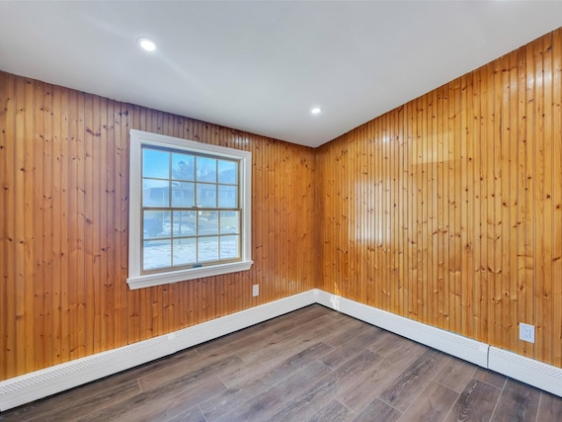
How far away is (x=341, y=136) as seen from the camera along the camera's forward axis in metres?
3.45

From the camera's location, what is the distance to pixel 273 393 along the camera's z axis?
186 centimetres

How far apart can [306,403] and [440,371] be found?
1.25 meters

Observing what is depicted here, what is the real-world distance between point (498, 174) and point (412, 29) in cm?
143

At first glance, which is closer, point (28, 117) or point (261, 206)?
point (28, 117)

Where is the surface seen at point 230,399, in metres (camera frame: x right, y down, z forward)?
(-0.37, 1.38, 1.80)

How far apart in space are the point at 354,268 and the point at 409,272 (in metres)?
0.71

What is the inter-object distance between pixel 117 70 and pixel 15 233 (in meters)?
1.37

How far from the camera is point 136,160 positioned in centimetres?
220

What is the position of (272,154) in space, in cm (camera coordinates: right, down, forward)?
(-12, -73, 322)

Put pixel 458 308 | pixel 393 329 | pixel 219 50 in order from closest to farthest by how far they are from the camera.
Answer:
1. pixel 219 50
2. pixel 458 308
3. pixel 393 329

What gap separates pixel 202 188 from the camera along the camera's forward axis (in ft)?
8.81

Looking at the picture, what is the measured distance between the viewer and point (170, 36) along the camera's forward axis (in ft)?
4.99

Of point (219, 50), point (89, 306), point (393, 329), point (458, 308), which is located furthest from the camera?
point (393, 329)

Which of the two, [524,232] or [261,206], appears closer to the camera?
[524,232]

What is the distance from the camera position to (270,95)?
2269mm

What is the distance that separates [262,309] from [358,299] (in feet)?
4.10

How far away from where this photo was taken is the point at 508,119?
2.12 meters

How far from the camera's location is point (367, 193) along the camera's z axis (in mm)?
3136

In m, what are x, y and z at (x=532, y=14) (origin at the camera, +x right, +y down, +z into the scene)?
(1.73, -1.35, 1.71)

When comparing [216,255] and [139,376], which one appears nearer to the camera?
[139,376]

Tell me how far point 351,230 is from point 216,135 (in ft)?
6.81

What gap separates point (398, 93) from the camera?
251 centimetres
